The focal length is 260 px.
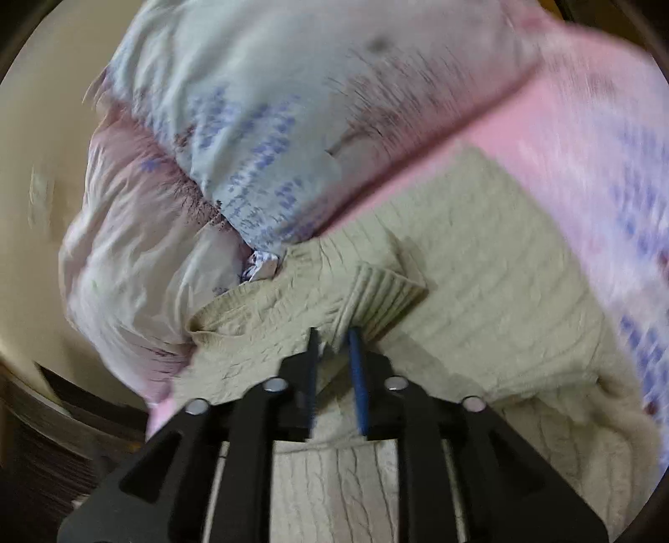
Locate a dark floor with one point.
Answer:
[50, 451]

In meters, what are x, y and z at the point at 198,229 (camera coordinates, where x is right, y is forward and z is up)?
(-0.160, 0.270, 0.051)

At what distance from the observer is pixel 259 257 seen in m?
0.27

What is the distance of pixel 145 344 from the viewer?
30.8 centimetres

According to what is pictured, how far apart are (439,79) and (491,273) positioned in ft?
0.49

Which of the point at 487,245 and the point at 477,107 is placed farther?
the point at 477,107

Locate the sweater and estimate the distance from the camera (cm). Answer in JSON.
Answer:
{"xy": [494, 267], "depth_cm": 10.6}

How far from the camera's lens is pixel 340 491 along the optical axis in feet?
0.31

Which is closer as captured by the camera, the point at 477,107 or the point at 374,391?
the point at 374,391

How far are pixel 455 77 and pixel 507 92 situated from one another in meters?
0.06

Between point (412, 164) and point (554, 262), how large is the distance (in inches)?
5.91

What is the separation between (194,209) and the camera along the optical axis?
0.26m

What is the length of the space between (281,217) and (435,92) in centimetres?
17.1

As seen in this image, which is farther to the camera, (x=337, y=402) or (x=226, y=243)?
(x=226, y=243)

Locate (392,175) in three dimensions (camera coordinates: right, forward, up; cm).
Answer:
(5.1, 21.0, 8.6)

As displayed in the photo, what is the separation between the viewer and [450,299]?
0.12 m

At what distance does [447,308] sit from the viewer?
0.379ft

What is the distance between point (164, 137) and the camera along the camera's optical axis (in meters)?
0.20

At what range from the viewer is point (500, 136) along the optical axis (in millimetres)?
144
